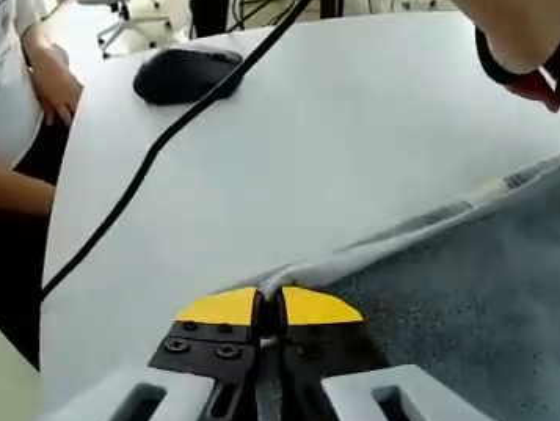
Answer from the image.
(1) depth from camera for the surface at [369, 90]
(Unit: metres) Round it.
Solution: I'd estimate 0.26 m.
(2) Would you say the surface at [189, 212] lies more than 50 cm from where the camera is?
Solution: no
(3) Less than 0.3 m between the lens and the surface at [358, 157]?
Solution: yes
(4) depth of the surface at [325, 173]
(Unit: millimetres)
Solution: The surface at [325, 173] sits about 210 mm away.
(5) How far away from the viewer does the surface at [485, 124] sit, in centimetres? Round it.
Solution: It's about 23 cm away.
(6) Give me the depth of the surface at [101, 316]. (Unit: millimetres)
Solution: It's 155 mm away.
